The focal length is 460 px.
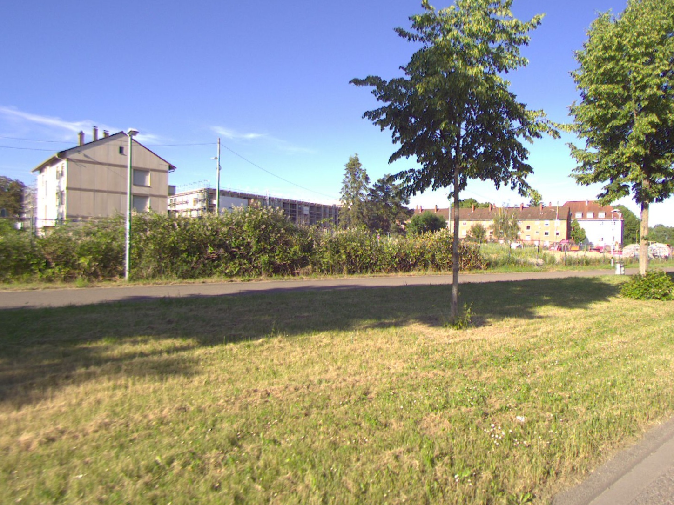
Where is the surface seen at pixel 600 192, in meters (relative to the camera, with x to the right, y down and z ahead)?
(10.27, -2.24, 17.26)

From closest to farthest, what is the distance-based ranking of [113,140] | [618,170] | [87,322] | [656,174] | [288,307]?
[87,322]
[288,307]
[656,174]
[618,170]
[113,140]

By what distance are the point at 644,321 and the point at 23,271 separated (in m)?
16.0

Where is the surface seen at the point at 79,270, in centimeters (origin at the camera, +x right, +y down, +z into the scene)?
(-759, 51, 1434)

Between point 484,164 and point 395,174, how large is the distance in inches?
87.4

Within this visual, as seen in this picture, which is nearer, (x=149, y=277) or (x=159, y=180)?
(x=149, y=277)

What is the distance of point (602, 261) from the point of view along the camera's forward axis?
1423 inches

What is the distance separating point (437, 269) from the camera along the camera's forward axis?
74.7 ft

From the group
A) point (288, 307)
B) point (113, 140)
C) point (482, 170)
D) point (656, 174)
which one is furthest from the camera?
point (113, 140)

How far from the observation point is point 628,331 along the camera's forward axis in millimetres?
7871

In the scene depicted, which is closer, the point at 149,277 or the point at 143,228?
the point at 149,277

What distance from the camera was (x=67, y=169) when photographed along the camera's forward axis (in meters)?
48.5

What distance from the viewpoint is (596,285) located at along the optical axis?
1743cm

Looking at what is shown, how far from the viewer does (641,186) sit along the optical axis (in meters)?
15.4

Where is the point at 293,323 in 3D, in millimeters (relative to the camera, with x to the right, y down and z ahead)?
(-791, 1259, 8585)

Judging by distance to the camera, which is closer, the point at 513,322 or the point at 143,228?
the point at 513,322

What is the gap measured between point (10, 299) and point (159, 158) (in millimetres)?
46318

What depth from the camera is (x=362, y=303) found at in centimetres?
1083

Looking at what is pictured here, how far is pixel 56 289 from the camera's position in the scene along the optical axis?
499 inches

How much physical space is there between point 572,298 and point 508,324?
19.8 feet

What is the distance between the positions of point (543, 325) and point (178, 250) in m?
11.9

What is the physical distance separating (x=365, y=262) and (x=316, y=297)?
935 cm

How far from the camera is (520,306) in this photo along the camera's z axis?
37.5ft
